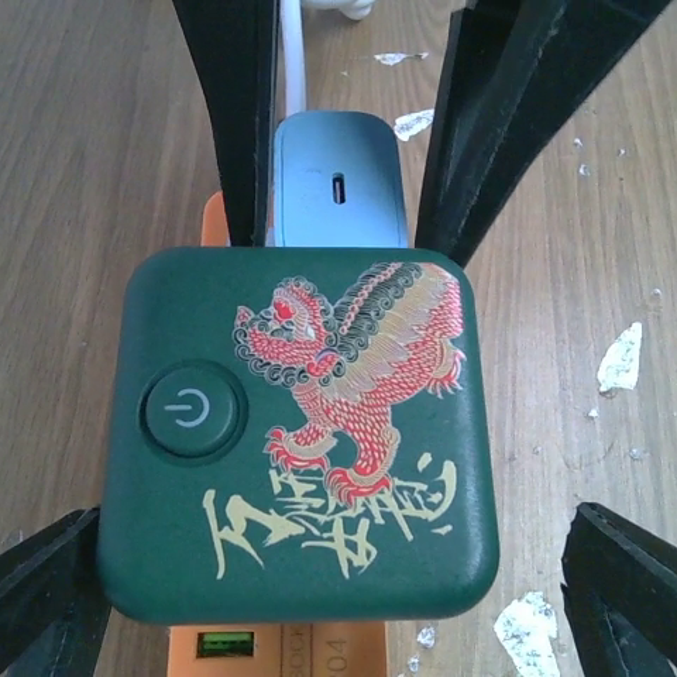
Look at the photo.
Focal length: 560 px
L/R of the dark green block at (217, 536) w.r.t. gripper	left
